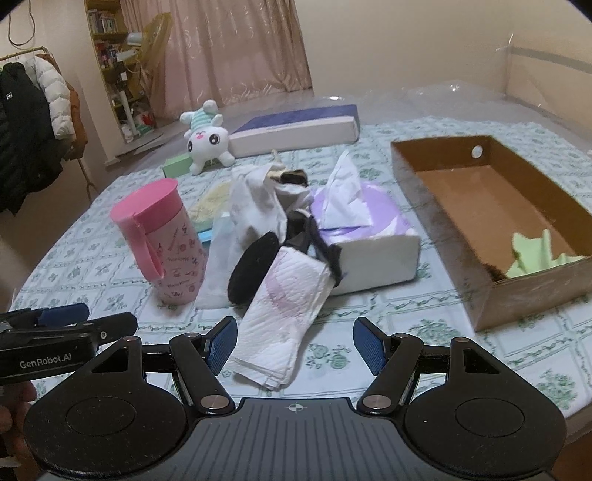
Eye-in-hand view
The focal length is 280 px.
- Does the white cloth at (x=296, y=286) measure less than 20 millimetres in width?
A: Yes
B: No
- B: No
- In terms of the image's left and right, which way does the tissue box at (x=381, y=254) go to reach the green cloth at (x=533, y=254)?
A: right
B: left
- A: right
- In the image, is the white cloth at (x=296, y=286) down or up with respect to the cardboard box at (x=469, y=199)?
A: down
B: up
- A: down
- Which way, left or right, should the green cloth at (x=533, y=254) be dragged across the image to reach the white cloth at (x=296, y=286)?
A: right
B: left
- B: left
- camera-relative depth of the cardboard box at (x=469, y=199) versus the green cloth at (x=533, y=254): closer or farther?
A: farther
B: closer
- A: farther
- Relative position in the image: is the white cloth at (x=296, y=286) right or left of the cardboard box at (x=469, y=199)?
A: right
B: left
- B: left
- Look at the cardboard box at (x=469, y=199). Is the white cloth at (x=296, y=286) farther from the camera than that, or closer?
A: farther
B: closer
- B: closer
